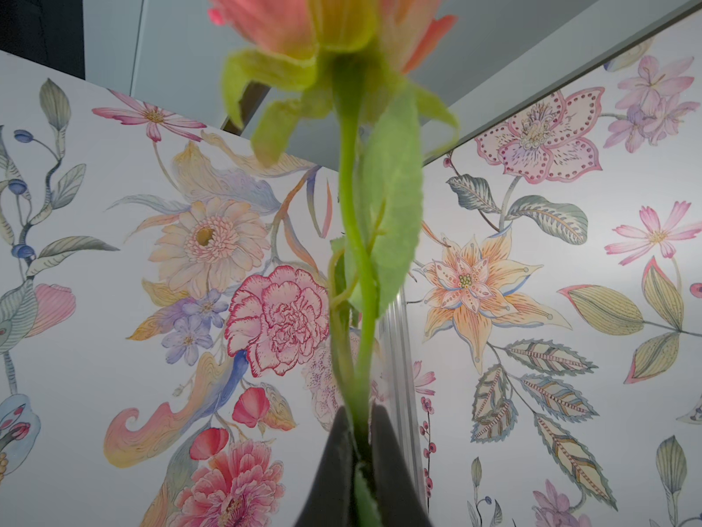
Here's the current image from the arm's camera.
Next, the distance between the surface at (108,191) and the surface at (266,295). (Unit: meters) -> About 0.215 meters apart.
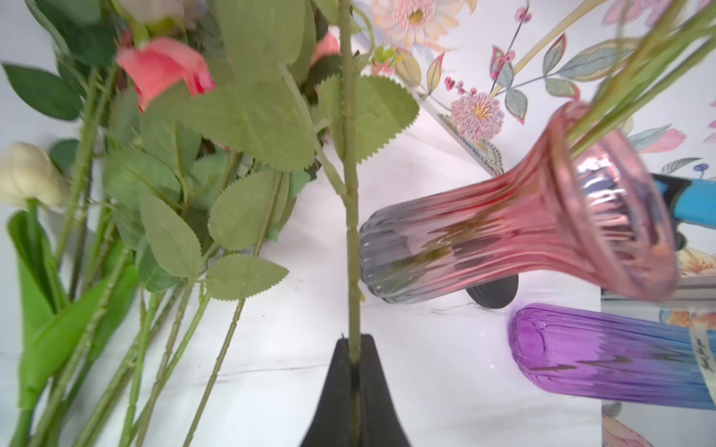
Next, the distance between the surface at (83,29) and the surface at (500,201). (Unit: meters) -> About 0.332 meters apart.
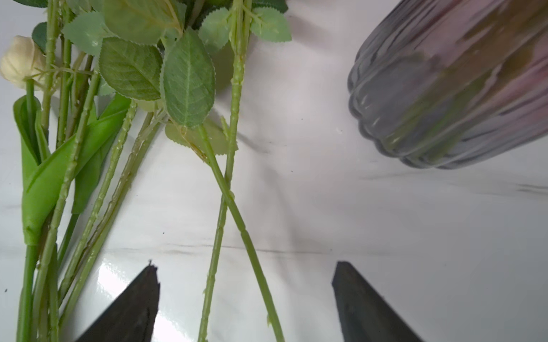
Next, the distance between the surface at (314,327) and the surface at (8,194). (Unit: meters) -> About 0.257 meters apart.
